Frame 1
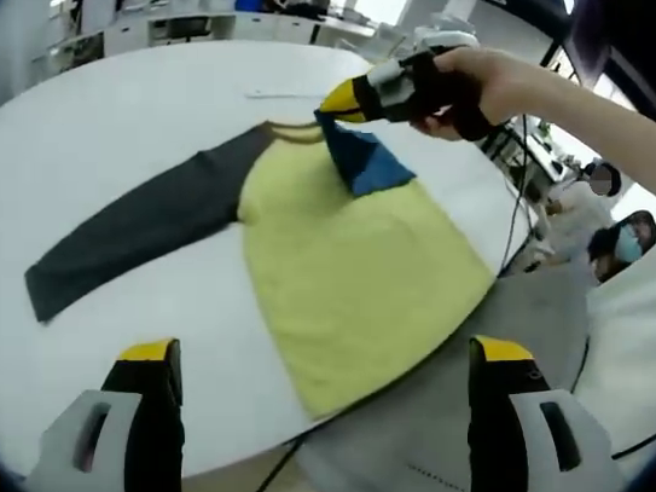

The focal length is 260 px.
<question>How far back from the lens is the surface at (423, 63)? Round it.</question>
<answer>Roughly 0.18 m from the viewpoint.</answer>
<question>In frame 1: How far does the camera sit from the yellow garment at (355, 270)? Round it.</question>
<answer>Close to 0.31 m.</answer>
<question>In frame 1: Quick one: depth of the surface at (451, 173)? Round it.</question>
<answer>Looks like 0.55 m.</answer>
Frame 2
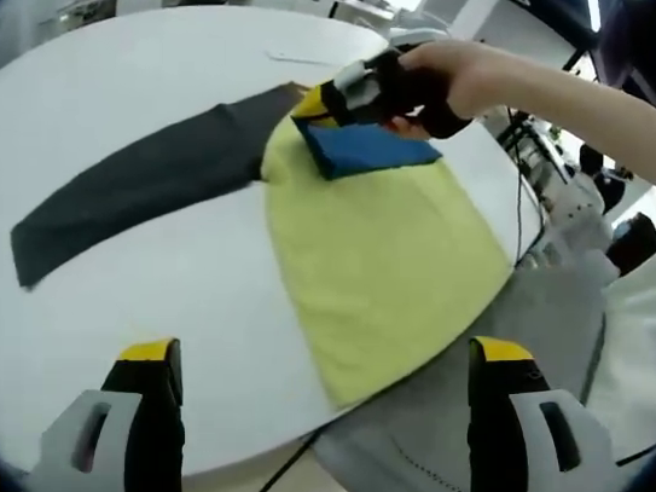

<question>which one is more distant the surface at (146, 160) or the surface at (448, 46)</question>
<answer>I think the surface at (146, 160).</answer>
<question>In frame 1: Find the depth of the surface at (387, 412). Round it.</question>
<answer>Somewhere near 0.23 m.</answer>
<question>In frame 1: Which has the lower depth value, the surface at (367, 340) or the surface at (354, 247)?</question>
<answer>Going with the surface at (367, 340).</answer>
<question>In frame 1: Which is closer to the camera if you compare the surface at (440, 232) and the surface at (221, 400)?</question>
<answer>the surface at (221, 400)</answer>
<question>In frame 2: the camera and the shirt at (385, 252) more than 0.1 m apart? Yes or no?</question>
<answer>yes</answer>
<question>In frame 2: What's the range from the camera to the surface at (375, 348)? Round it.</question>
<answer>0.22 m, roughly.</answer>
